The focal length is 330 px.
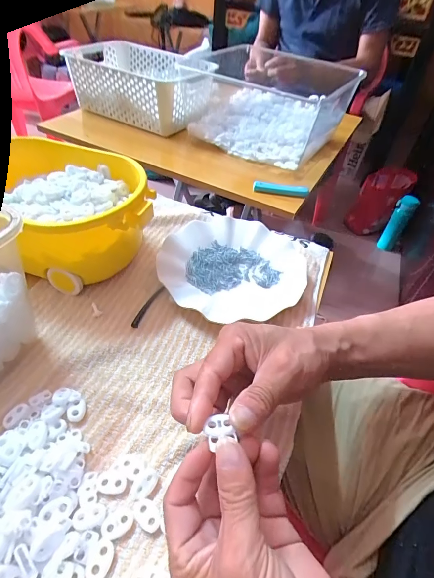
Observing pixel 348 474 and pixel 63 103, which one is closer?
pixel 348 474

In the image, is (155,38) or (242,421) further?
(155,38)

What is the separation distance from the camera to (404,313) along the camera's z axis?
31.9 cm

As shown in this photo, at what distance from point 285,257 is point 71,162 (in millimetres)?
305

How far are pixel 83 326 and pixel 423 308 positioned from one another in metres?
0.349

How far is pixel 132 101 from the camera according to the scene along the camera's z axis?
69.2 centimetres

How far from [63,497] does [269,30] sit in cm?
146.8

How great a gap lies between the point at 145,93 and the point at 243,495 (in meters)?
0.712

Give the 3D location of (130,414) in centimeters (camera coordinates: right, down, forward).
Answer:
(-7.8, 11.2, 29.8)

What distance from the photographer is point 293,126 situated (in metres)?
0.757

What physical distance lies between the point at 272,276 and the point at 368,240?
1.184 metres

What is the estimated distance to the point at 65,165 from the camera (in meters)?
0.430

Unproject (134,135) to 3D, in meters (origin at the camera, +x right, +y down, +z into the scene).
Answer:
(-0.181, -0.337, 0.730)

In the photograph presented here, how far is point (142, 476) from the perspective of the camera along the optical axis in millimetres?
260

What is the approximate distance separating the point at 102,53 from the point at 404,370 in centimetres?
92.7

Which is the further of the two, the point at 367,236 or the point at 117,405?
the point at 367,236

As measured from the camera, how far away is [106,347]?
0.338m

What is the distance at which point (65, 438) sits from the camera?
27.6 cm

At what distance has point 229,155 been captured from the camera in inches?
27.02

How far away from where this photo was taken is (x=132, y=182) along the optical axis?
424 mm

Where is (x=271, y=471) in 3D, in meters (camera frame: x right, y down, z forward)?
(0.036, 0.121, 0.221)

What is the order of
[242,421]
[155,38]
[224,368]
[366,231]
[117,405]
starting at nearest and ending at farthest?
1. [242,421]
2. [224,368]
3. [117,405]
4. [366,231]
5. [155,38]

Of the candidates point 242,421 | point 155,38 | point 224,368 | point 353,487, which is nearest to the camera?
point 242,421
